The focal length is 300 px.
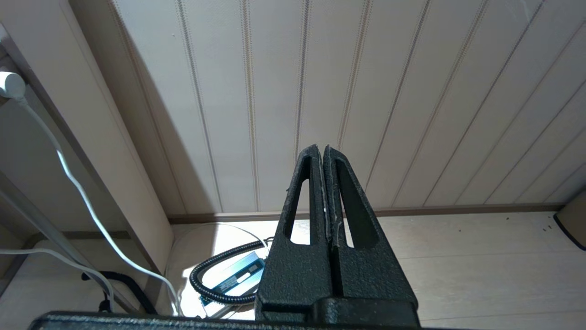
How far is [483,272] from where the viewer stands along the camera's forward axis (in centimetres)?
80.2

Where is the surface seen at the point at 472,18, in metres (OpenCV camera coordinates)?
(0.337, -0.280, 0.554)

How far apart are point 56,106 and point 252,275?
0.632 metres

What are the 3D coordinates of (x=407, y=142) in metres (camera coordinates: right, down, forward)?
(0.302, -0.063, 0.786)

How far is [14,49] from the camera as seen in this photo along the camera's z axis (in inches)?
16.09

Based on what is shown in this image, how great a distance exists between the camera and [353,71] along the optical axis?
2.113 feet

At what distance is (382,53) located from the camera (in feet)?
2.008

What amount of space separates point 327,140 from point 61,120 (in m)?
0.562

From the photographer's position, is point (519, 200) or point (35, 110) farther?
point (519, 200)

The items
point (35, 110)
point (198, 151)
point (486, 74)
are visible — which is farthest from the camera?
point (198, 151)

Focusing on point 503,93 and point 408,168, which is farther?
point 408,168

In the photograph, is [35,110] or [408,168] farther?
[408,168]

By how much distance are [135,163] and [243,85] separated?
1.164 feet

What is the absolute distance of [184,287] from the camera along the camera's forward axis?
0.890 m

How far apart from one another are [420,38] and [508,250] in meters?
0.668

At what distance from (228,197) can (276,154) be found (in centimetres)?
27.3

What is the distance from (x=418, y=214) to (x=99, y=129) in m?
0.930

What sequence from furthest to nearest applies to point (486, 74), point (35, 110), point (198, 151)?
1. point (198, 151)
2. point (486, 74)
3. point (35, 110)

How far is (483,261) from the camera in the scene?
0.823 metres

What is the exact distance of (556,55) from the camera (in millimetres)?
592

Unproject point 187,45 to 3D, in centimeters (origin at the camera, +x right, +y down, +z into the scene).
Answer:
(-22.3, -25.2, 61.2)

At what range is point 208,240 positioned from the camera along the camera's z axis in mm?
1004

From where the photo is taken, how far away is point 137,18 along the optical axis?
57.5 cm
